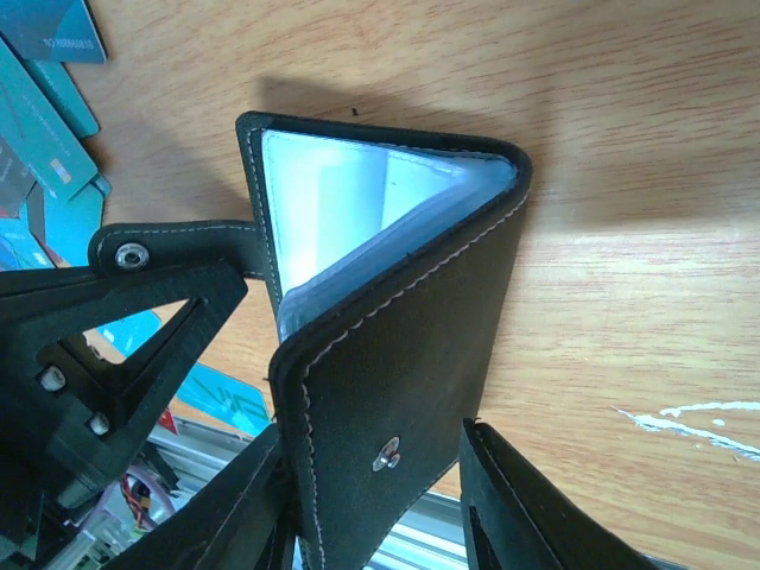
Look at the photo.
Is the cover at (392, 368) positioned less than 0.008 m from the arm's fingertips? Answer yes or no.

No.

